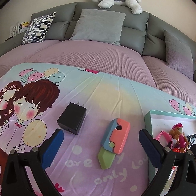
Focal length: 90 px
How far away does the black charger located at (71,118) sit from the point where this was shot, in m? 0.158m.
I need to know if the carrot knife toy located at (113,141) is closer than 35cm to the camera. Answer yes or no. Yes.
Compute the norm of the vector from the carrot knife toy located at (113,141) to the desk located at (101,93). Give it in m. 0.130m.
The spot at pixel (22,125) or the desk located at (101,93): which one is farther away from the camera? The desk located at (101,93).
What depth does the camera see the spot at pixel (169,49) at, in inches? 20.8in.
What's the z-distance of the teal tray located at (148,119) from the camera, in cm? 18.2cm.
